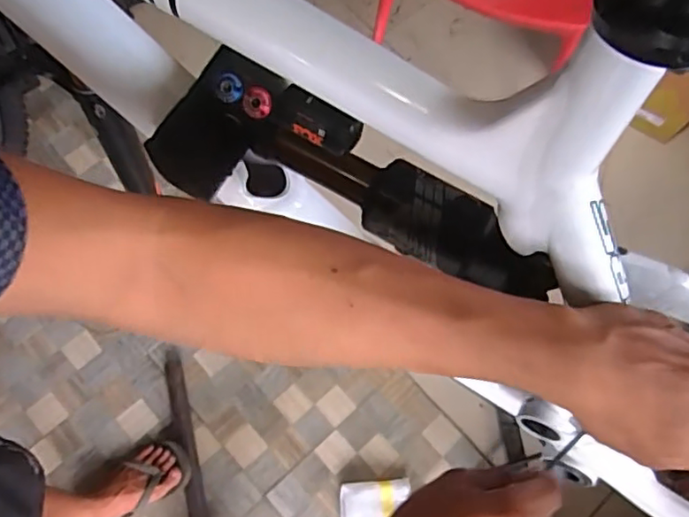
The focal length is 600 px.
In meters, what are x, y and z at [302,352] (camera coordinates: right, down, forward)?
(-0.022, 0.050, 0.316)

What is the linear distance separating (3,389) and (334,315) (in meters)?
1.230

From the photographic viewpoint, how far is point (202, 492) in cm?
119.2

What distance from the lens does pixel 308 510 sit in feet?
4.081

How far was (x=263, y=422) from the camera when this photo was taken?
1.270m

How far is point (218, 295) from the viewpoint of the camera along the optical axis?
11.68 inches

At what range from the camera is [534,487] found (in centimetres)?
37.3

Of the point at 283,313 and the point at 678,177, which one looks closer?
the point at 283,313

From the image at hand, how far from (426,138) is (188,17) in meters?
0.153

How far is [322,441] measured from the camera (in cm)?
127.7

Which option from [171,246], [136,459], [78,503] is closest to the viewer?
[171,246]

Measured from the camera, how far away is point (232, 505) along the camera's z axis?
122.8cm

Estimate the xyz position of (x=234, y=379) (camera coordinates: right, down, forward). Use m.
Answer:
(-0.236, 0.260, 1.286)

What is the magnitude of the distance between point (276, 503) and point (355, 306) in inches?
42.00

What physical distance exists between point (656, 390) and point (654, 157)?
148.4 centimetres

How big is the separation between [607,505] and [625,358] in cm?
108.0

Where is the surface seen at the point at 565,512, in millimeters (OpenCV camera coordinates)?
(465, 532, 1255)

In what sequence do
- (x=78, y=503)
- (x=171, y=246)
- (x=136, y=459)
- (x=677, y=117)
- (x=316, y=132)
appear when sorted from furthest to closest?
1. (x=677, y=117)
2. (x=136, y=459)
3. (x=78, y=503)
4. (x=316, y=132)
5. (x=171, y=246)

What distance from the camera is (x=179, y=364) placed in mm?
1291

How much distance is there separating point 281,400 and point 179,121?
0.948 meters

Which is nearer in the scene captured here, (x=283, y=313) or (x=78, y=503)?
(x=283, y=313)

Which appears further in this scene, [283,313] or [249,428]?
[249,428]

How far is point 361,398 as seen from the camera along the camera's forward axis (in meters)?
1.307
